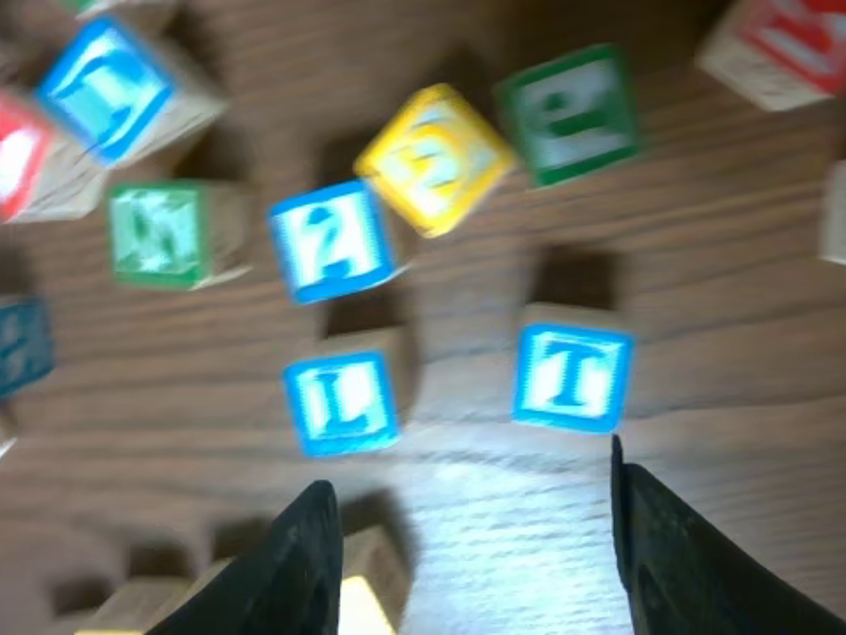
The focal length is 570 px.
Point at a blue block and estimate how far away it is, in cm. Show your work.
Location: (341, 395)
Endpoints: (293, 414), (391, 394)
Span in the image = √((391 − 293)² + (414 − 394)²) = 100 px
Real span ≈ 3.2 cm
Distance = focal length × real span ÷ span in the image = 570 × 3.2 ÷ 100 = 18.2 cm
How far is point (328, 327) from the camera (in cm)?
20.1
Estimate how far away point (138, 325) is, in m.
0.21
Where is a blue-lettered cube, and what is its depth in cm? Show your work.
Location: (577, 346)
Endpoints: (516, 361), (628, 375)
Span in the image = √((628 − 516)² + (375 − 361)²) = 113 px
Real span ≈ 3.2 cm
Distance = focal length × real span ÷ span in the image = 570 × 3.2 ÷ 113 = 16.1 cm
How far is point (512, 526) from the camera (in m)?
0.21
